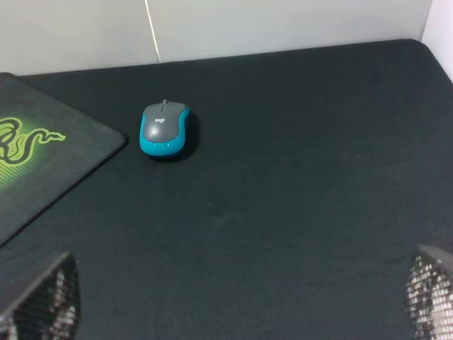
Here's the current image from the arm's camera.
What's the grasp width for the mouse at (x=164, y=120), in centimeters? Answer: 5.3 centimeters
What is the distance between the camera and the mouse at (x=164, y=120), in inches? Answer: 19.7 inches
